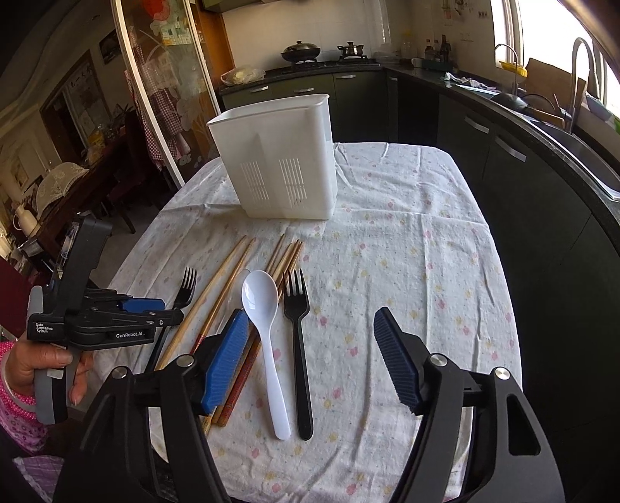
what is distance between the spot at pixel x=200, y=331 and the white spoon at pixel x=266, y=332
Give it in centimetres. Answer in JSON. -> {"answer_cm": 8.4}
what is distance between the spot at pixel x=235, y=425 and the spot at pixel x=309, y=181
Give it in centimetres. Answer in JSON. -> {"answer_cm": 27.1}
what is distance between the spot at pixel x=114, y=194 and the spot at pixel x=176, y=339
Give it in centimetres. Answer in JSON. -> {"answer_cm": 203.6}
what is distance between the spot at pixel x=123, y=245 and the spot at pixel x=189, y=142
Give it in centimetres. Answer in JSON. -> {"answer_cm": 120.6}
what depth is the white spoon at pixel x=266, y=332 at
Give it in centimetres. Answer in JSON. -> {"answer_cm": 21.2}
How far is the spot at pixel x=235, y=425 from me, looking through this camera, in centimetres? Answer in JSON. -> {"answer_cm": 16.6}
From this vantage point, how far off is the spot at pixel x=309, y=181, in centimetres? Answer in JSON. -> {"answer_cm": 27.4}
